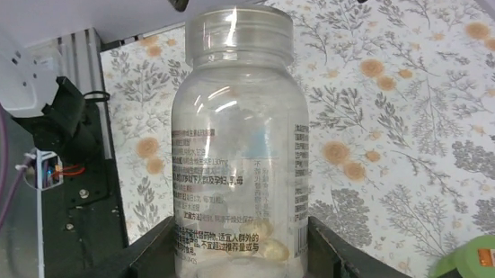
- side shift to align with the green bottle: right by 24.0 centimeters
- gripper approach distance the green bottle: 7.7 centimeters
